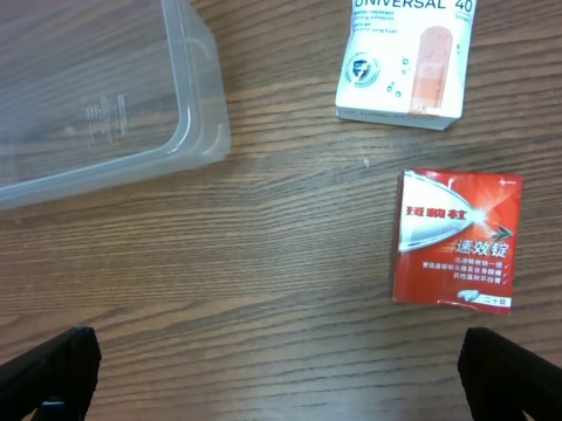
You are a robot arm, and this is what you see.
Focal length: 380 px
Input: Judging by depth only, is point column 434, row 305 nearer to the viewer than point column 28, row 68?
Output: yes
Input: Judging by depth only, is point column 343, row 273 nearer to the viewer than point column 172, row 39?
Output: no
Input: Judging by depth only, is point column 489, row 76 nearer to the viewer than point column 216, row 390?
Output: yes
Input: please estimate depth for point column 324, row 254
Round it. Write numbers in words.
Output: twenty-nine centimetres
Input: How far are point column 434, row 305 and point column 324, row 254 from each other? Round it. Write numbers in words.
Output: nine centimetres
